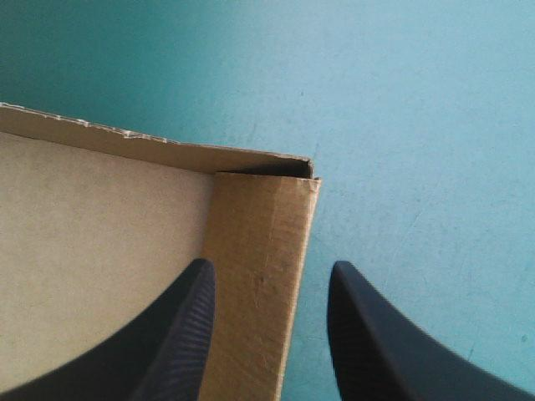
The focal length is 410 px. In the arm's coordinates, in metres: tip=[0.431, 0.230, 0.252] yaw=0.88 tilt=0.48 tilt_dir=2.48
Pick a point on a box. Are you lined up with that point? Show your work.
Box: at (109, 209)
Spot straight below the gripper: (270, 269)
Error right in the image ≈ -0.106 m
Error up in the image ≈ 0.029 m
Image right, in the arm's axes = (cos(yaw), sin(yaw)) = (cos(0.88), sin(0.88)) = (0.637, 0.771)
Image up, in the arm's axes = (-sin(yaw), cos(yaw)) = (-0.771, 0.637)
Move = error right × image right + error up × image up = -0.106 × (0.637, 0.771) + 0.029 × (-0.771, 0.637) = (-0.090, -0.063) m
Goal = tip + move = (0.431, 0.230) + (-0.090, -0.063) = (0.341, 0.167) m
Distance to move = √((-0.090)² + (-0.063)²) = 0.110 m
Lined up (within 0.02 m)? 0.110 ≥ 0.02, so no
